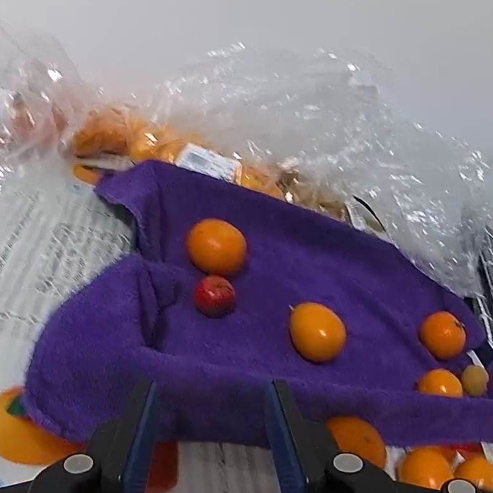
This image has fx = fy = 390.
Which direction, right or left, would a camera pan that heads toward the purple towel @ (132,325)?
Left

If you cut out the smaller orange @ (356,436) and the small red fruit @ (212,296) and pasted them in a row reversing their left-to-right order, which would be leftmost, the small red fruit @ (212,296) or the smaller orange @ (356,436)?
The smaller orange

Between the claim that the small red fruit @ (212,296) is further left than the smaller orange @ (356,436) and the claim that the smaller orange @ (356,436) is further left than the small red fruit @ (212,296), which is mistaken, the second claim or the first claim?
The second claim

